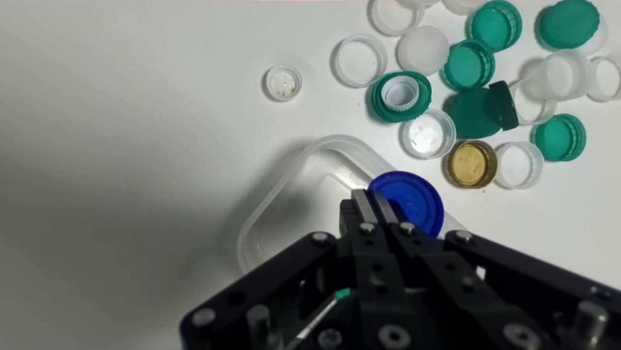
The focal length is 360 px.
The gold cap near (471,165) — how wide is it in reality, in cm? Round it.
4 centimeters
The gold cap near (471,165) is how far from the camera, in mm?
289 millimeters
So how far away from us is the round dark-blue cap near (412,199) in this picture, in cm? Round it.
17 centimeters
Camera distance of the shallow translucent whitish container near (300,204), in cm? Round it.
27 centimeters
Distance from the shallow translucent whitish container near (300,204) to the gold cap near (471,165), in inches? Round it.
6 inches
